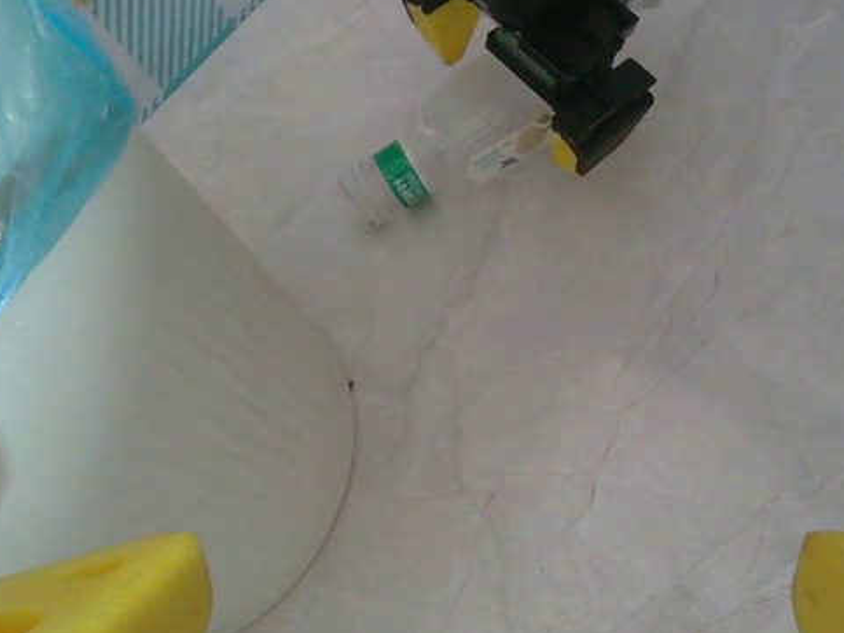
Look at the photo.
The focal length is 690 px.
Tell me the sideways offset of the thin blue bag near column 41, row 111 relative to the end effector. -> 11.5 cm to the left.
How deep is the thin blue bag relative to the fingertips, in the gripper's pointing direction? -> ~10.9 cm.
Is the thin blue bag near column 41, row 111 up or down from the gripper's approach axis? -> Up.
